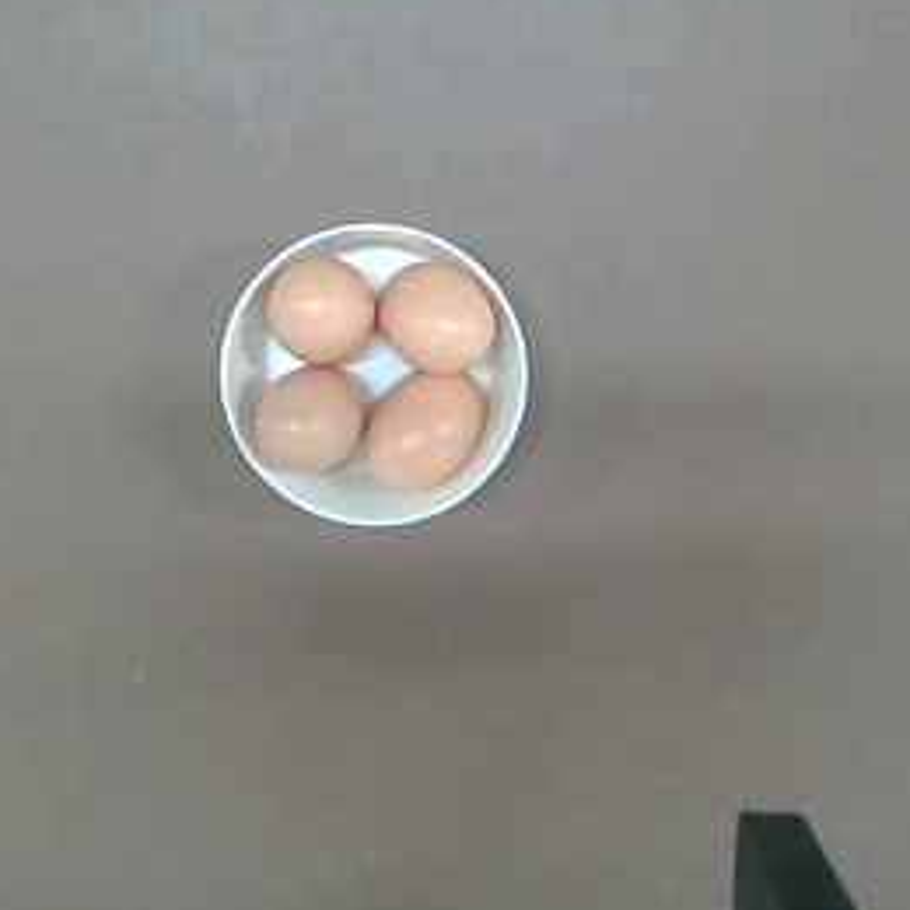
Width-wise, the bowl comes in at 0.121m.
To grasp the orange-brown egg @ (309, 418), the gripper must open about 0.042m.
Going straight from the orange-brown egg @ (309, 418) to the bowl @ (379, 250) covers 0.077m.
Looking through the camera, the orange-brown egg @ (309, 418) is about 0.523m away.
The distance from the camera to the bowl is 0.550m.
